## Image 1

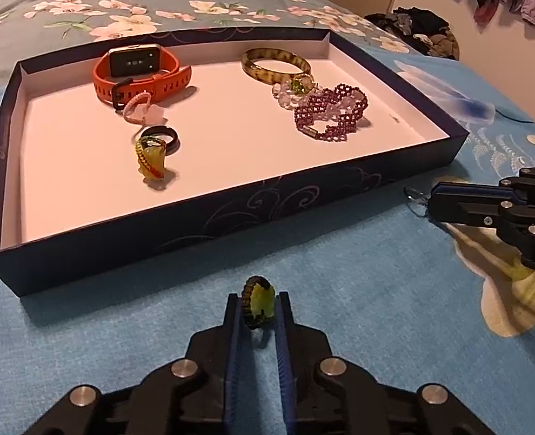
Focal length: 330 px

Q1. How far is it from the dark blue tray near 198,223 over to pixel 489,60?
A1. Close to 1.757 m.

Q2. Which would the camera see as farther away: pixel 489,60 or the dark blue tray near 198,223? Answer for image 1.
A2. Pixel 489,60 is more distant.

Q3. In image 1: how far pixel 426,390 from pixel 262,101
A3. Straight line: 0.214 m.

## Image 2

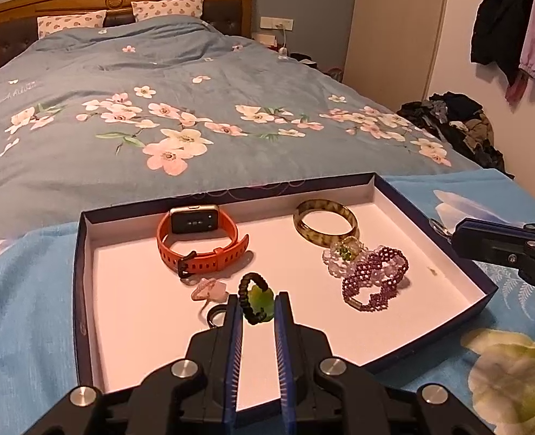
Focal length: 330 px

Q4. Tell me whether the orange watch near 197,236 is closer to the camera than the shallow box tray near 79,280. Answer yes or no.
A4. No.

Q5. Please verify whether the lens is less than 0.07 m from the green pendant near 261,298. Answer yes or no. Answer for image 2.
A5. No.

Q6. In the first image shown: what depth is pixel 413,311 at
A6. 0.144 m from the camera.

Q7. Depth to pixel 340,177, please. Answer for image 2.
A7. About 0.335 m from the camera.

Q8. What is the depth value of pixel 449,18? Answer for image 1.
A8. Pixel 449,18 sits about 1.339 m away.

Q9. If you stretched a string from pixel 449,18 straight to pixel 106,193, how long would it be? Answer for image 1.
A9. approx 1.893 m

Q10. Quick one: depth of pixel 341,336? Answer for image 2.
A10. Looks like 0.214 m.

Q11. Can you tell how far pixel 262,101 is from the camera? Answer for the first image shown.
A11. 0.234 m, roughly.

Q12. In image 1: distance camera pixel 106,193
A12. 0.154 m or so.

